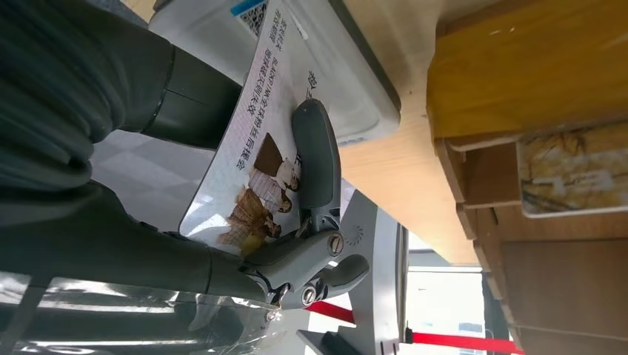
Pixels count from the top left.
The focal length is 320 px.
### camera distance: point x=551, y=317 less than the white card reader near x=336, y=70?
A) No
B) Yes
A)

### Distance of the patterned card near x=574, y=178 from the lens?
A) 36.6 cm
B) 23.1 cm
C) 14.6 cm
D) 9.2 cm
D)

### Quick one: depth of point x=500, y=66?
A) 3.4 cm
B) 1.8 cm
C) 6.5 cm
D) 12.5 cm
D)

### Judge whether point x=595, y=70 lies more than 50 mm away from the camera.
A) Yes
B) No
A)

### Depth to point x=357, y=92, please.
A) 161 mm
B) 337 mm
A)

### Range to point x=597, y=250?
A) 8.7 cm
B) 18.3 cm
B)

